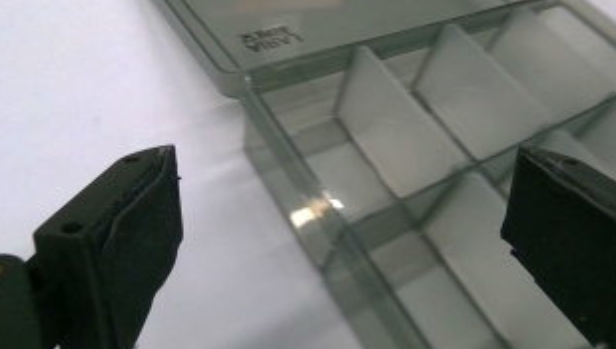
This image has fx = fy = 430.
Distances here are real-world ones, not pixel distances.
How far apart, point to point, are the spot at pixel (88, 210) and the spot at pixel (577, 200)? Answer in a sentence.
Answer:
It comes to 0.087 metres.
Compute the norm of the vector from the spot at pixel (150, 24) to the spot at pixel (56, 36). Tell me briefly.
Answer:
Roughly 0.042 metres.
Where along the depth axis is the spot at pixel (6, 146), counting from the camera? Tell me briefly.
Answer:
0.162 metres, roughly.
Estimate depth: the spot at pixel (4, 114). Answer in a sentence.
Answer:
The camera is 0.170 metres from the spot at pixel (4, 114).
